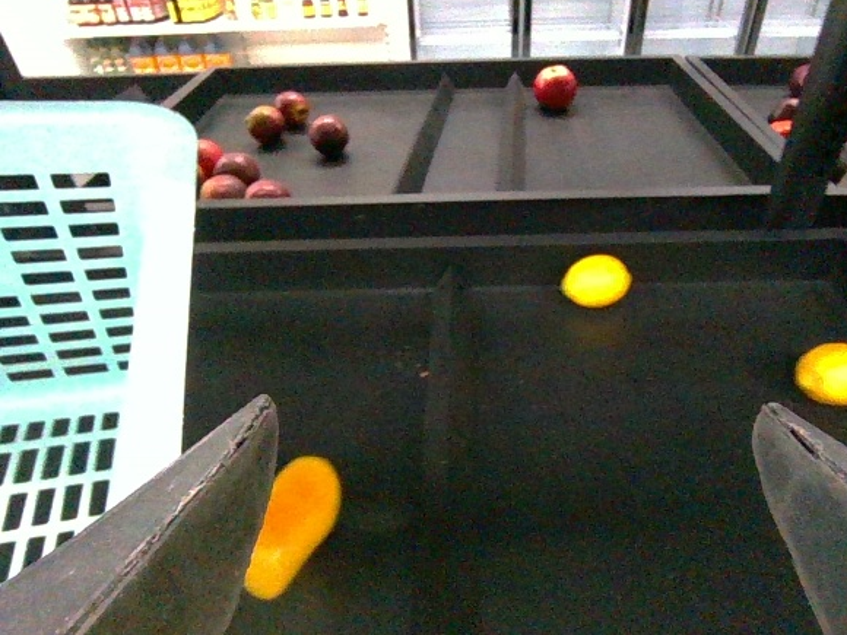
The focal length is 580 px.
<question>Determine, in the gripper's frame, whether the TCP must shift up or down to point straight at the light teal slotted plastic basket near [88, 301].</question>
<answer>Down</answer>
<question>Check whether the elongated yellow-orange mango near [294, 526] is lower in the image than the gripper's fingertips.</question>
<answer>Yes</answer>
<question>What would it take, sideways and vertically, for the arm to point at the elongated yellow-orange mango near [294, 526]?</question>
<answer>14.2 cm to the left, 30.8 cm down</answer>
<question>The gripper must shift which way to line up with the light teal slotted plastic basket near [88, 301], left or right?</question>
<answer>Left</answer>
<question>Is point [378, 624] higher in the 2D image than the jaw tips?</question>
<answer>No</answer>
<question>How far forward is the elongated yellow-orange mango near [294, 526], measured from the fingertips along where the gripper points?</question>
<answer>21.7 cm</answer>
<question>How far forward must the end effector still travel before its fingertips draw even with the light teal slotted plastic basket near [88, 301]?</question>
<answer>21.9 cm</answer>
